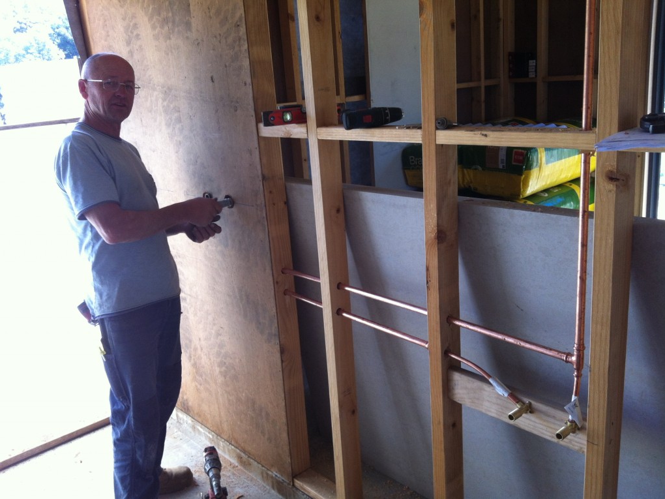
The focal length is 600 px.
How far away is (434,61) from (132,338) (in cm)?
136

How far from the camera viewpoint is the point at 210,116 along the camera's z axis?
6.97 feet

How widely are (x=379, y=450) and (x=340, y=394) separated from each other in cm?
42

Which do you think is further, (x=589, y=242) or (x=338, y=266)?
(x=338, y=266)

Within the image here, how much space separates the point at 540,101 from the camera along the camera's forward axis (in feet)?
14.8

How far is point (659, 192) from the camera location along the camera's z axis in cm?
425

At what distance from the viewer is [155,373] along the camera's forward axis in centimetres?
214

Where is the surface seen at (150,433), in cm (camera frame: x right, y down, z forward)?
(-65, 65, 213)

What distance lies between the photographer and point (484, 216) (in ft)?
4.89

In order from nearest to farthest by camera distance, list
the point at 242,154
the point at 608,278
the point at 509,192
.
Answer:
the point at 608,278
the point at 242,154
the point at 509,192

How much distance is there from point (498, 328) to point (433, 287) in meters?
0.22

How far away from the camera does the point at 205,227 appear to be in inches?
83.8

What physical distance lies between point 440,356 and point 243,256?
94cm

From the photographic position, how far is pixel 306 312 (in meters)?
2.33

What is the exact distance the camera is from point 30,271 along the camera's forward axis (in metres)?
4.24

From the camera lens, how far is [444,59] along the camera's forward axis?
1.32m

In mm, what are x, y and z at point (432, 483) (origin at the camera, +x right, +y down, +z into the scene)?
(337, 788, 2015)

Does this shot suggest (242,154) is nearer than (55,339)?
Yes

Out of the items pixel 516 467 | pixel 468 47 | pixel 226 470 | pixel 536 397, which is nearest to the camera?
pixel 536 397

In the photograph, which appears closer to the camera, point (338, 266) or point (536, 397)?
point (536, 397)

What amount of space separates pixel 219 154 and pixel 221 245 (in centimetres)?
36

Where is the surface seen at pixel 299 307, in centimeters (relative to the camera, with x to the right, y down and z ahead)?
(-13, 23, 236)

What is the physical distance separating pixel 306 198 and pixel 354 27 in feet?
6.82
